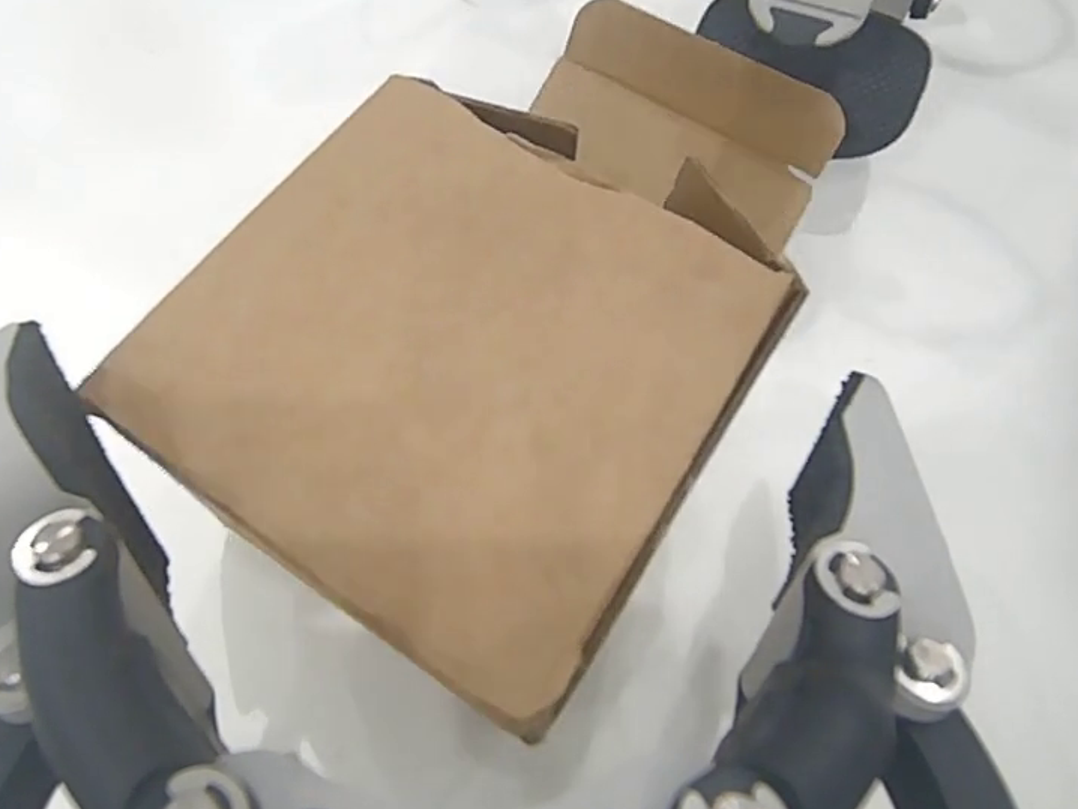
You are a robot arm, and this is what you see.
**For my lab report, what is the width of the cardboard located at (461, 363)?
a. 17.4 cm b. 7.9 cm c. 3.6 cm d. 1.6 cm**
b.

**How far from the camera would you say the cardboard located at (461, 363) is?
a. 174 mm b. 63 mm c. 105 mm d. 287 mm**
c.

